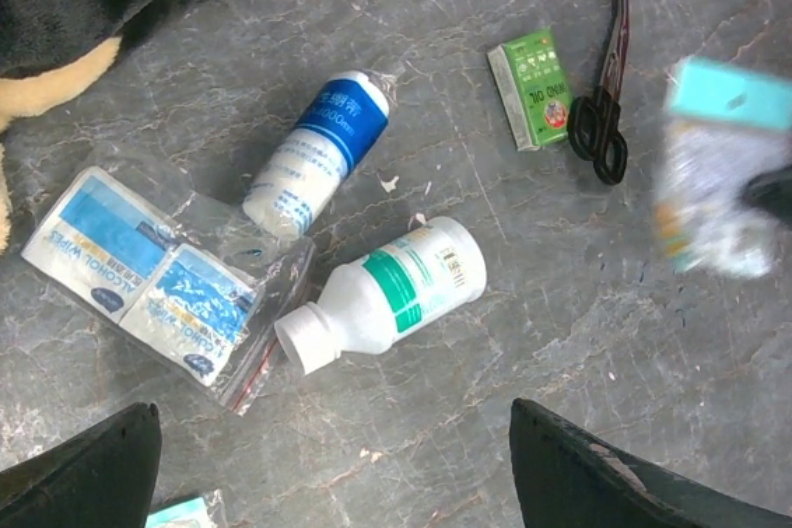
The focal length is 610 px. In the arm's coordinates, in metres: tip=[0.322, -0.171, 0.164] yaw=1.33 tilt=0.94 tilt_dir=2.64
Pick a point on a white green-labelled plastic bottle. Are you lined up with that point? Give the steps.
White green-labelled plastic bottle: pixel (402, 286)
Going straight down, the gripper lands at: (232, 381)
Error right in the image ≈ 0.071 m
Error up in the image ≈ 0.044 m
Image right, in the arm's axes = (cos(yaw), sin(yaw)) = (cos(1.33), sin(1.33)) = (0.238, 0.971)
Image up, in the arm's axes = (-sin(yaw), cos(yaw)) = (-0.971, 0.238)
Move = error right × image right + error up × image up = 0.071 × (0.238, 0.971) + 0.044 × (-0.971, 0.238) = (-0.026, 0.079) m
Target = tip + move = (0.322, -0.171) + (-0.026, 0.079) = (0.296, -0.092) m
Distance to move = √((-0.026)² + 0.079²) = 0.083 m
Lined up (within 0.02 m)? 0.083 ≥ 0.02, so no
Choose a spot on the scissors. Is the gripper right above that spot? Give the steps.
Scissors: pixel (595, 139)
Going straight down, the gripper lands at: (232, 381)
Error right in the image ≈ 0.204 m
Error up in the image ≈ 0.134 m
Image right, in the arm's axes = (cos(yaw), sin(yaw)) = (cos(1.33), sin(1.33)) = (0.238, 0.971)
Image up, in the arm's axes = (-sin(yaw), cos(yaw)) = (-0.971, 0.238)
Move = error right × image right + error up × image up = 0.204 × (0.238, 0.971) + 0.134 × (-0.971, 0.238) = (-0.082, 0.230) m
Target = tip + move = (0.322, -0.171) + (-0.082, 0.230) = (0.240, 0.059) m
Distance to move = √((-0.082)² + 0.230²) = 0.244 m
Lined up (within 0.02 m)? 0.244 ≥ 0.02, so no
